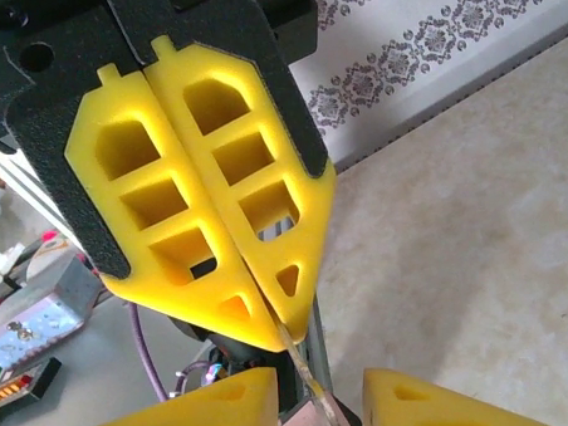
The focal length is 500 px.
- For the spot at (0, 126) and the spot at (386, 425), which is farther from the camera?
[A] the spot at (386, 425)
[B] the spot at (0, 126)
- B
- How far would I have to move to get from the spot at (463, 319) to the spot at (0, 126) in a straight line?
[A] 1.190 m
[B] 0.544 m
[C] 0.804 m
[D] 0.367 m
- D
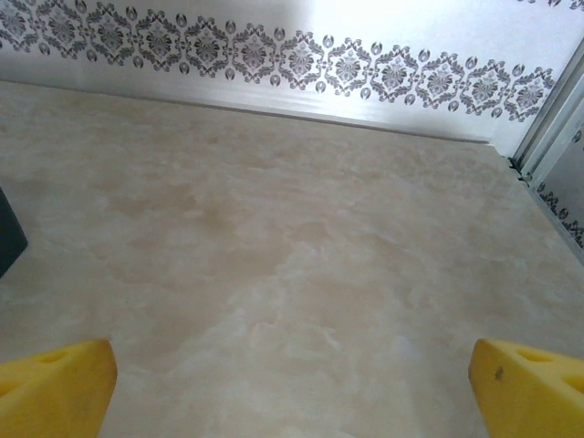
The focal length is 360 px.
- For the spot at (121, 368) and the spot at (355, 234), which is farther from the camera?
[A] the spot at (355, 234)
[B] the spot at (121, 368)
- A
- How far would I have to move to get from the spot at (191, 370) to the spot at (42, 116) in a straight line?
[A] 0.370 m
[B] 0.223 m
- A
